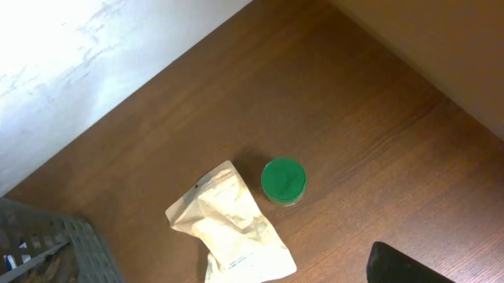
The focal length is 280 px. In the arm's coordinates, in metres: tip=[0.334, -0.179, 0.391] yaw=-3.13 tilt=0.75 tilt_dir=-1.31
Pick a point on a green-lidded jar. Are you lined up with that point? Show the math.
Green-lidded jar: pixel (283, 175)
Spot straight below the gripper: (277, 244)
Error right in the picture ≈ 0.016 m
Error up in the picture ≈ 0.099 m
Picture right, in the arm's axes = (cos(yaw), sin(yaw)) = (cos(-3.13), sin(-3.13)) = (-1.000, -0.012)
Picture up, in the arm's axes = (-sin(yaw), cos(yaw)) = (0.012, -1.000)
Move = error right · picture right + error up · picture up = 0.016 · (-1.000, -0.012) + 0.099 · (0.012, -1.000) = (-0.015, -0.099) m
New position = tip + move = (0.334, -0.179) + (-0.015, -0.099) = (0.319, -0.278) m
Distance to move = √((-0.015)² + (-0.099)²) = 0.100 m
Lined up (within 0.02 m)? 0.100 ≥ 0.02, so no
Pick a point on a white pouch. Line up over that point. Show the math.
White pouch: pixel (214, 212)
Spot straight below the gripper: (277, 244)
Error right in the picture ≈ -0.101 m
Error up in the picture ≈ 0.050 m
Picture right, in the arm's axes = (cos(yaw), sin(yaw)) = (cos(-3.13), sin(-3.13)) = (-1.000, -0.012)
Picture up, in the arm's axes = (-sin(yaw), cos(yaw)) = (0.012, -1.000)
Move = error right · picture right + error up · picture up = -0.101 · (-1.000, -0.012) + 0.050 · (0.012, -1.000) = (0.102, -0.049) m
New position = tip + move = (0.334, -0.179) + (0.102, -0.049) = (0.436, -0.228) m
Distance to move = √(0.102² + (-0.049)²) = 0.113 m
Lined up before moving (within 0.02 m)? 0.113 ≥ 0.02, so no
